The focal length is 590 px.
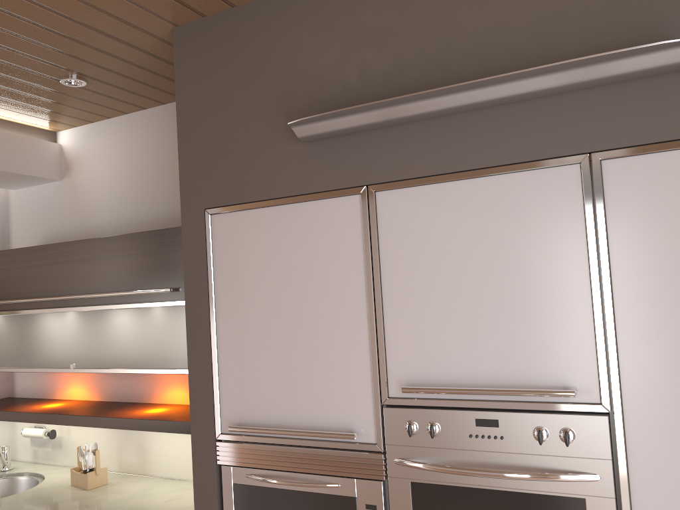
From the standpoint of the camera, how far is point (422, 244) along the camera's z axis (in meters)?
1.64

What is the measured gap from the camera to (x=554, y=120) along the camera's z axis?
58.3 inches

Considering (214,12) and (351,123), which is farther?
(214,12)

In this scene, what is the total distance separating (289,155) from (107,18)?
0.79m

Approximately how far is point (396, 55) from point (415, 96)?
0.23m

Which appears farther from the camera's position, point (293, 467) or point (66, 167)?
point (66, 167)

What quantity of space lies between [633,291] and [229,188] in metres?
1.23

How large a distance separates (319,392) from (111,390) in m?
1.65

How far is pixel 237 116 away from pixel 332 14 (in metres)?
0.44

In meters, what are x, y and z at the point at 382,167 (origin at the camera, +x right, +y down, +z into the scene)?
(0.12, -0.25, 1.69)

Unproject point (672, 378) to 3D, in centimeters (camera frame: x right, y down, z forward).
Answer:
(77, 28, 136)

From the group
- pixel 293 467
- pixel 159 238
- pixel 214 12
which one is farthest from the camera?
pixel 159 238

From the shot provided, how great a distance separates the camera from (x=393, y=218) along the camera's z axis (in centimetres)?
168

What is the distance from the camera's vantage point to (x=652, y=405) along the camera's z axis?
1.38 m

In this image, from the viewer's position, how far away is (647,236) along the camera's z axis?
1.39m

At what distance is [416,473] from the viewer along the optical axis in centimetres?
162

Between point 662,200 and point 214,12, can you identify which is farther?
point 214,12

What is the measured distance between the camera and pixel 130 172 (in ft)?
9.70

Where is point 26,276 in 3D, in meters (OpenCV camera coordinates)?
(-1.50, 0.10, 2.81)

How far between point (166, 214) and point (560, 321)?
1.99 meters

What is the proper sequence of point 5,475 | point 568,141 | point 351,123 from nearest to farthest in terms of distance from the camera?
1. point 568,141
2. point 351,123
3. point 5,475

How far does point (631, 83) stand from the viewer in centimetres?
140

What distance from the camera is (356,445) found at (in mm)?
1707
